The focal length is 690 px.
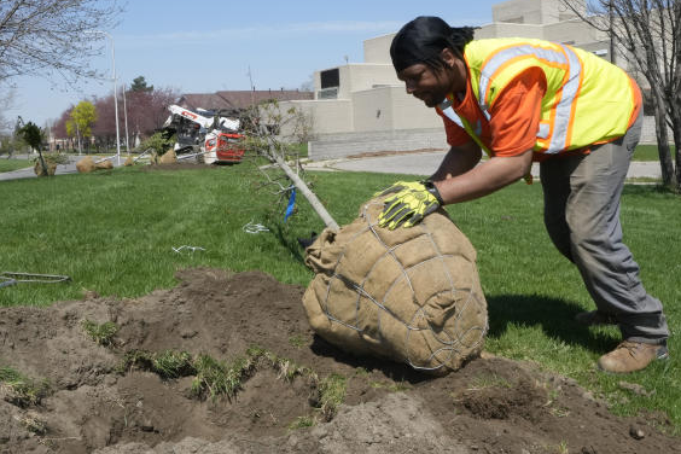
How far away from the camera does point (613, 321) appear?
4.49 metres

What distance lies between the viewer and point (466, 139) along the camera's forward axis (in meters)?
3.91

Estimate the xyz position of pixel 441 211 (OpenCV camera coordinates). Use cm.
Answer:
(54, -8, 368)

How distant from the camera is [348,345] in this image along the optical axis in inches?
142

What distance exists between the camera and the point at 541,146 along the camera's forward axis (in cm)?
357

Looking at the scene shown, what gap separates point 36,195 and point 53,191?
1.05 meters

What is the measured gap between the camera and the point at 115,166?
95.9 ft

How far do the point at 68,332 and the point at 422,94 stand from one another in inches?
94.3

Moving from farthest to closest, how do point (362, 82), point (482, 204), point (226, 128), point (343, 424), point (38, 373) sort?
1. point (362, 82)
2. point (226, 128)
3. point (482, 204)
4. point (38, 373)
5. point (343, 424)

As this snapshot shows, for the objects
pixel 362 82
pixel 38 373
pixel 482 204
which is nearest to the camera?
pixel 38 373

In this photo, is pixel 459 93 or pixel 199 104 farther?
pixel 199 104

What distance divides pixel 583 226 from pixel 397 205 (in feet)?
3.42

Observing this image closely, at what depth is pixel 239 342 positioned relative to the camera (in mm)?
3974

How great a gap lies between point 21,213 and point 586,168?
842 centimetres

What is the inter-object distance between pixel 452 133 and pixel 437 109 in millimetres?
210

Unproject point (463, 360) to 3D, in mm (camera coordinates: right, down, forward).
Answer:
(607, 660, 3410)

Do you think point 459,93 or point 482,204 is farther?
point 482,204

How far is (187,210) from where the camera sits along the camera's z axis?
9.66m

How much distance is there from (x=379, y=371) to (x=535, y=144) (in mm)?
1432

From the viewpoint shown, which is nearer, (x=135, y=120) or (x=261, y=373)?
(x=261, y=373)

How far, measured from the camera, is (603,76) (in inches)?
144

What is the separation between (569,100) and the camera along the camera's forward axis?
354 centimetres

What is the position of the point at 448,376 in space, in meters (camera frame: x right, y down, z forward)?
(0.53, 0.73, 3.38)
